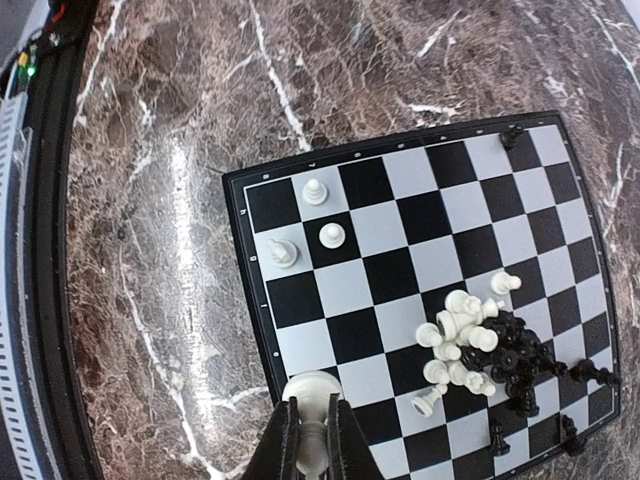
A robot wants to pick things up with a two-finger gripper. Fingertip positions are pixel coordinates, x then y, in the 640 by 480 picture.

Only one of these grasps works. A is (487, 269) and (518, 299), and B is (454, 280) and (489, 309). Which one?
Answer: A

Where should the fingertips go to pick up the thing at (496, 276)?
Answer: [[485, 285], [522, 283]]

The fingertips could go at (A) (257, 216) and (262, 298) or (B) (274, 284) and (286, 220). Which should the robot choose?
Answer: B

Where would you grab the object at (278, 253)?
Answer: [[248, 242], [319, 263]]

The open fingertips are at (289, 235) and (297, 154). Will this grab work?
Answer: No

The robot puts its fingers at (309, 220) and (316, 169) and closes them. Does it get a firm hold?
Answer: Yes

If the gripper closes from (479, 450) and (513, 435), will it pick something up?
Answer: Yes

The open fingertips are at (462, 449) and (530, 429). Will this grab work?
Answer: Yes

